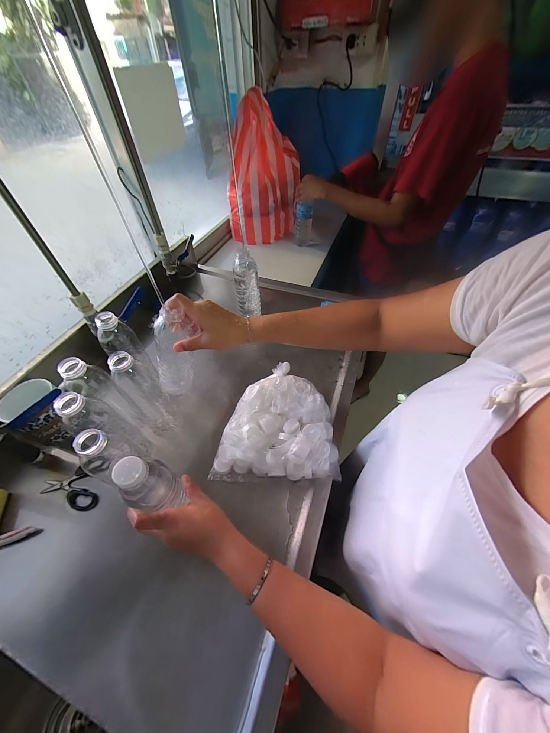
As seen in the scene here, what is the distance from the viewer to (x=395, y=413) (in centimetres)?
33.0

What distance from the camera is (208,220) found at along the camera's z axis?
975 mm

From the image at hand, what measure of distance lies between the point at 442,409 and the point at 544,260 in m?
0.142

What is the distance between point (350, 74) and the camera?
3.302ft

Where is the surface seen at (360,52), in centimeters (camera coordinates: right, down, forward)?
(31.0, -113.7, 94.5)

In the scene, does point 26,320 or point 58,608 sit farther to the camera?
point 26,320

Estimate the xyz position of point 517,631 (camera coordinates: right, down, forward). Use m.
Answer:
(0.136, 0.148, 0.146)

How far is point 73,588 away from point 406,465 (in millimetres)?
498

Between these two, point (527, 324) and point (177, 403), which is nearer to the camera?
point (527, 324)

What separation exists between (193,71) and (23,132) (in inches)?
20.74

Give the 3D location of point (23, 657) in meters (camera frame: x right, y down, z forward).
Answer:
(-0.324, 0.375, 0.337)

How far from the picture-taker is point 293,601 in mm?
294

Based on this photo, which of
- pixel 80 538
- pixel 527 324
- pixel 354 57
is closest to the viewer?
pixel 527 324

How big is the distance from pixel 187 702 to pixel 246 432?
1.095ft

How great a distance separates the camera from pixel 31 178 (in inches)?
20.10

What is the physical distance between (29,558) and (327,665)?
0.463 meters

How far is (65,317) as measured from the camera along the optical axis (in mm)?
632

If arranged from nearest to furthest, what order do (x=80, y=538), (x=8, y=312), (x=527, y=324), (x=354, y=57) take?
(x=527, y=324) < (x=80, y=538) < (x=8, y=312) < (x=354, y=57)

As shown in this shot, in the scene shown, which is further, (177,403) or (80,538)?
(177,403)

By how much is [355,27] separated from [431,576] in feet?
5.019

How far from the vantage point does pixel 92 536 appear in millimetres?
424

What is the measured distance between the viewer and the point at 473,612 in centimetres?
16.9

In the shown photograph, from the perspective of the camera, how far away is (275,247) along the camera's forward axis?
1.044 m
